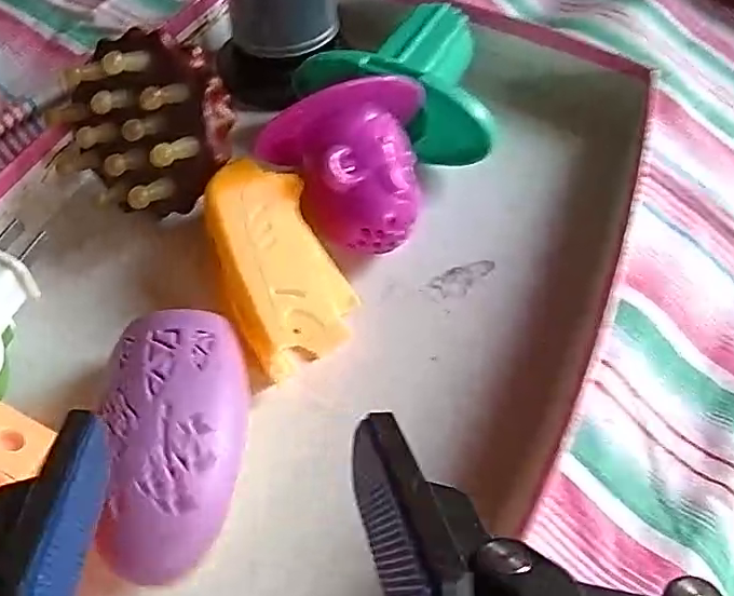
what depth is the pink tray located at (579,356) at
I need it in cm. Approximately 17.6 cm
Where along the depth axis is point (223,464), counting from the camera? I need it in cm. Approximately 14.9 cm
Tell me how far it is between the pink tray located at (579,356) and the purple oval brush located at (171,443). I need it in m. Approximately 0.109 m
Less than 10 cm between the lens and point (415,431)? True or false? False
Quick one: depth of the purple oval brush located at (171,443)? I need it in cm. Approximately 14.7 cm
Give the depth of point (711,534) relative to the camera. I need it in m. Approximately 0.171 m
